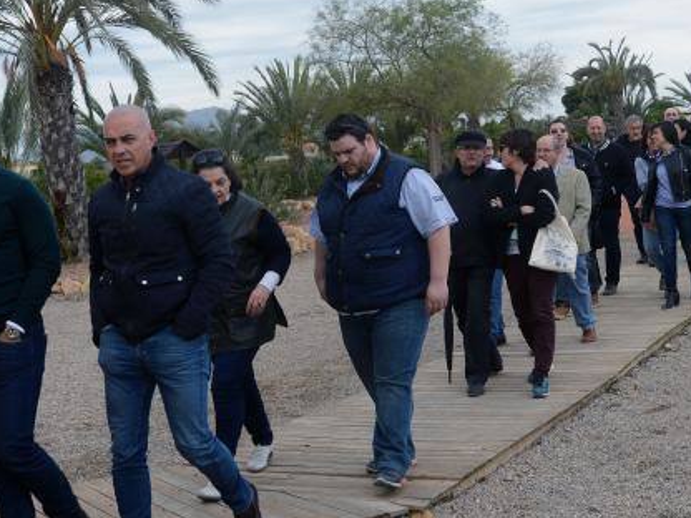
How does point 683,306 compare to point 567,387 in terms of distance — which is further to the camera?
point 683,306

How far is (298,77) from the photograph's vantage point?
112ft

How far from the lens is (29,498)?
428 cm

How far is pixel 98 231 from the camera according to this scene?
13.5 feet

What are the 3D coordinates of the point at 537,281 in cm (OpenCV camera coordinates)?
(115, 13, 678)

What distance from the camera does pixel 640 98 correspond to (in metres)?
50.9

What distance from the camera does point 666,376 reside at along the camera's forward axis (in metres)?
7.67

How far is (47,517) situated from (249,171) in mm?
18312

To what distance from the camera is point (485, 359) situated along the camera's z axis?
707cm

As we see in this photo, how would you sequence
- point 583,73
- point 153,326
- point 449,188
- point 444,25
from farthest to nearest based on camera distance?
1. point 583,73
2. point 444,25
3. point 449,188
4. point 153,326

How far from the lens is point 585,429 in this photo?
641 cm

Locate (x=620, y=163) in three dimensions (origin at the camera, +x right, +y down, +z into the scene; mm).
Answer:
(2632, -912, 10727)

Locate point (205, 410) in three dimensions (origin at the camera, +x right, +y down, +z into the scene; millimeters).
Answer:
(-499, 540, 4145)

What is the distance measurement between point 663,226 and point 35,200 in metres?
6.74

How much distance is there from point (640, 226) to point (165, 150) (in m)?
7.80

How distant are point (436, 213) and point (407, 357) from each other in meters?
0.65

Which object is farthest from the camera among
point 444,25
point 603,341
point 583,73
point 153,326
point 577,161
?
point 583,73

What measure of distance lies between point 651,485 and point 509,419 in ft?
4.22

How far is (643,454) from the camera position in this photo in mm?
5808

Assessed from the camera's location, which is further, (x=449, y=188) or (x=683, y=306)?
(x=683, y=306)

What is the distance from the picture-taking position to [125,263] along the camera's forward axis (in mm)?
3997

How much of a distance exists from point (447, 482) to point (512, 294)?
2.09 metres

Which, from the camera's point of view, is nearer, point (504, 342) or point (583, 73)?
point (504, 342)
